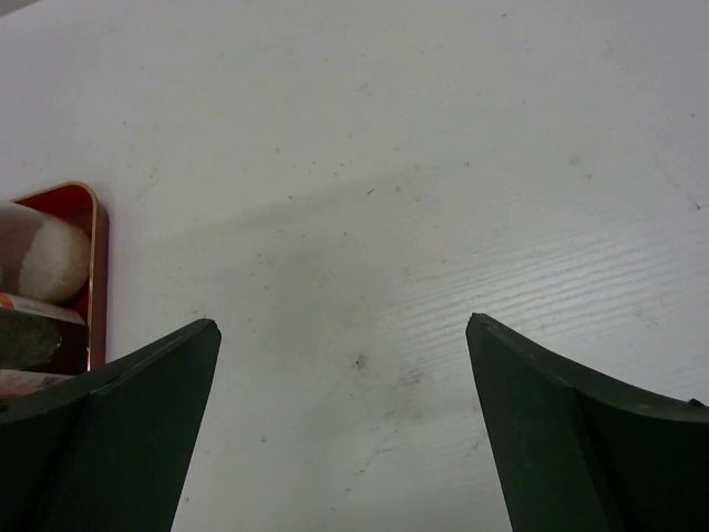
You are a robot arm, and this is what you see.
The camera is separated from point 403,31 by 31.3 cm.
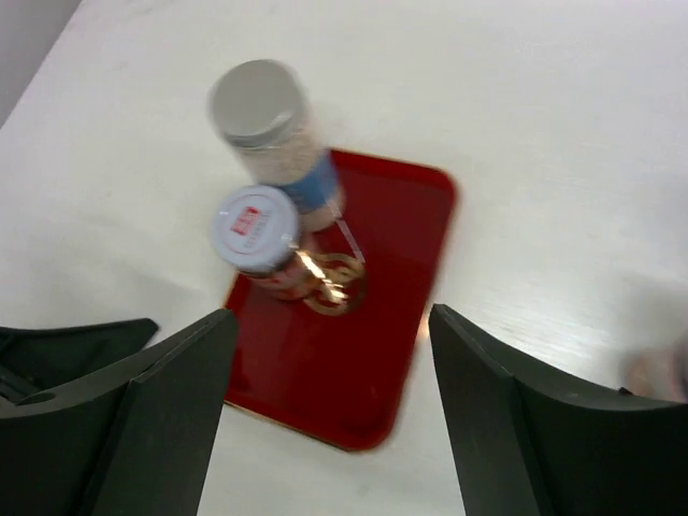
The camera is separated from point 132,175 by 44.3 cm.
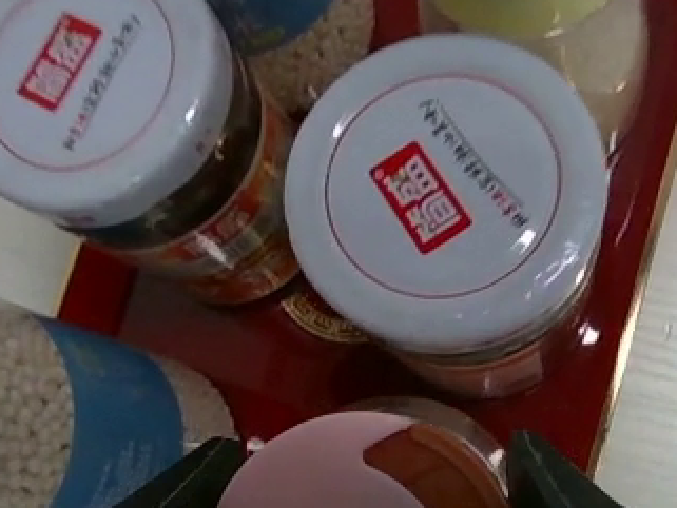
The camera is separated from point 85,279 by 26.5 cm.
